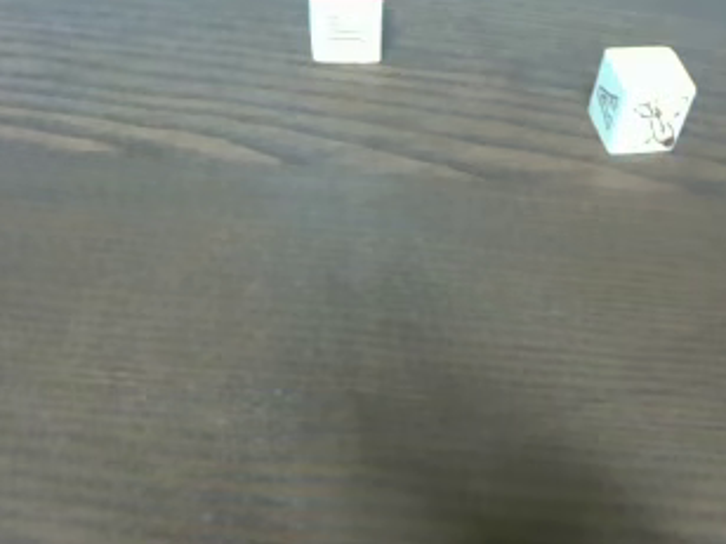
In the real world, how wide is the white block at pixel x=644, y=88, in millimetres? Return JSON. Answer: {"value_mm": 41}
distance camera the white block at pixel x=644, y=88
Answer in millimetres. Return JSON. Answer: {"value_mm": 296}
